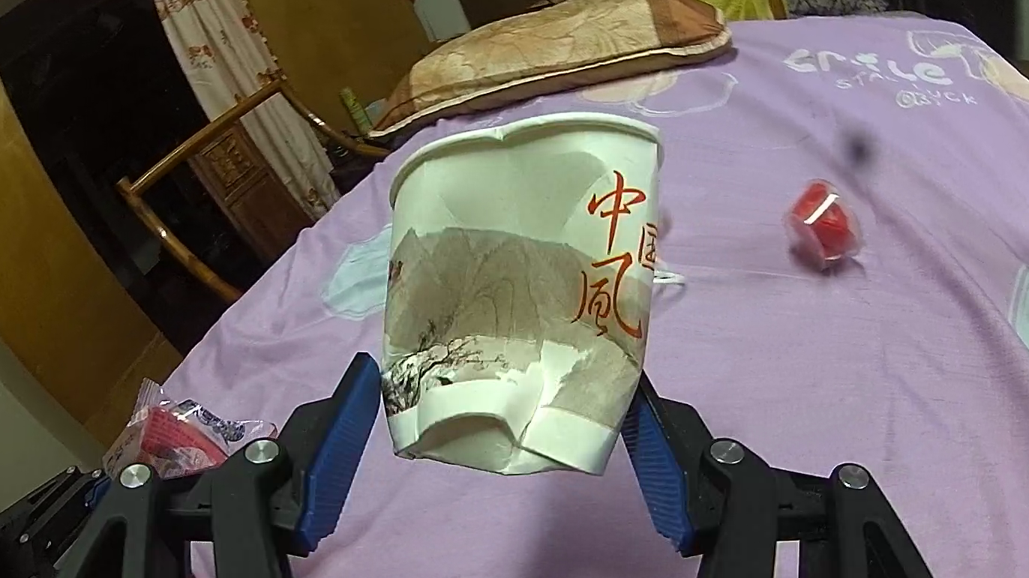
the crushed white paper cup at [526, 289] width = 7.0 cm
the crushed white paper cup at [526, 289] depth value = 11.0 cm
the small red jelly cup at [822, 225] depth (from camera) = 21.9 cm
